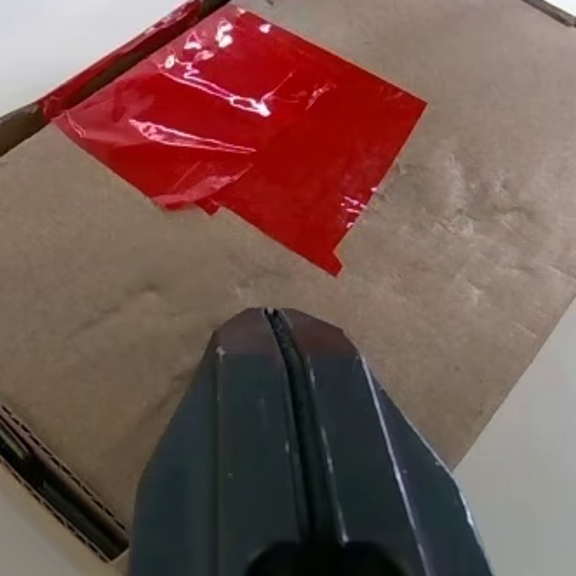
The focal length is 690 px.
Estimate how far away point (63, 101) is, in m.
0.126
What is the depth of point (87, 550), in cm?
8.7
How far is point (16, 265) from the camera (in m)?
0.106
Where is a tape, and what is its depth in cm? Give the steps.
Location: (242, 126)
Edges: (129, 69), (372, 194)
Span in pixels = √((372 − 129)² + (194 − 69)²) = 273 px
Physical span ≈ 5.2 cm
Depth = focal length × physical span / span in pixels = 690 × 5.2 / 273 = 13.1 cm
